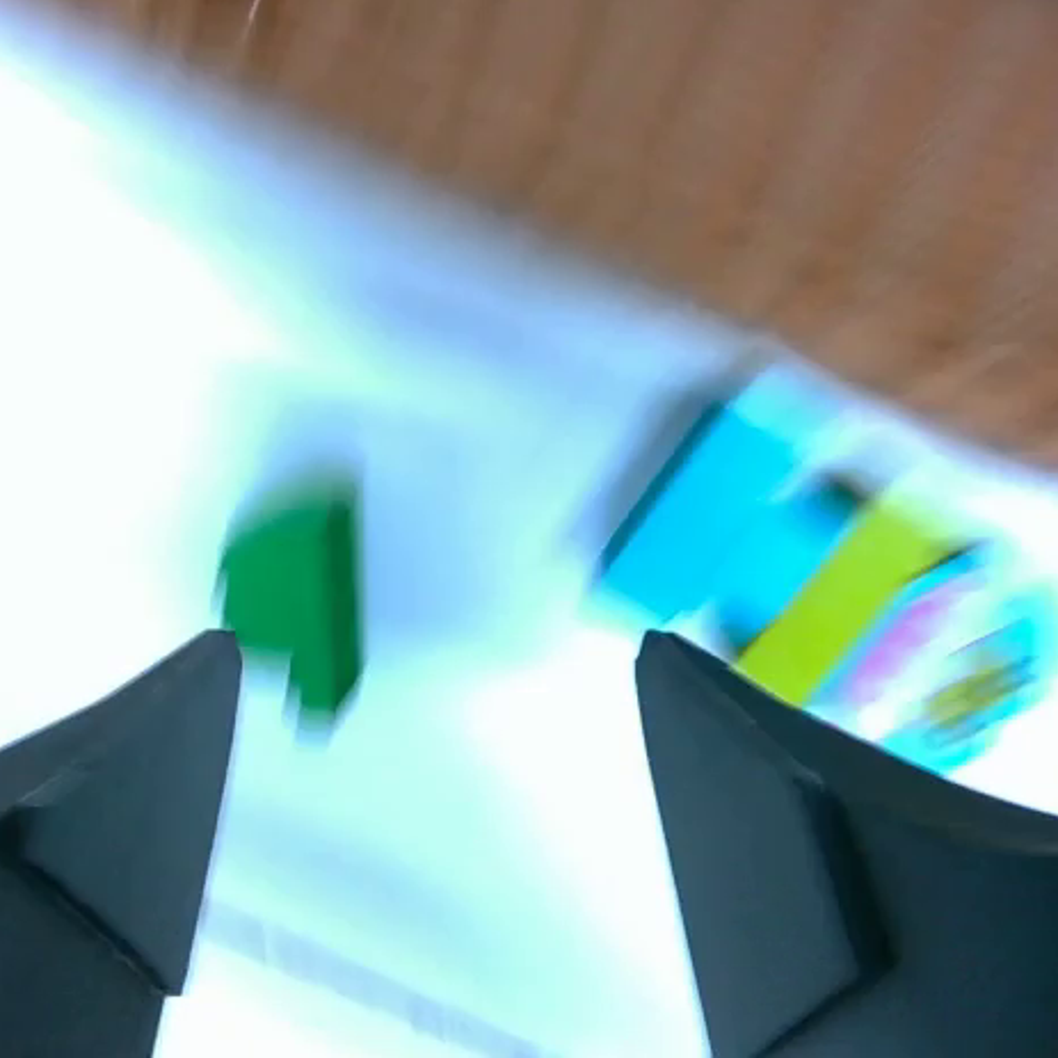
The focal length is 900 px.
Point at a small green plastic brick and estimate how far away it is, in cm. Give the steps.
Position in the image: (291, 572)
Endpoints: (224, 607), (356, 602)
Apparent size = √((356 - 224)² + (607 - 602)²) = 132 px
Actual size ≈ 3.6 cm
Distance = focal length × actual size / apparent size = 900 × 3.6 / 132 = 24.5 cm
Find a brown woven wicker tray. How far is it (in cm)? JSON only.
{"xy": [896, 165], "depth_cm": 20.5}
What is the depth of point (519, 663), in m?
0.26
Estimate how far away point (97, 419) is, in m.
0.27
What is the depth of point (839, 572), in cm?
20.5
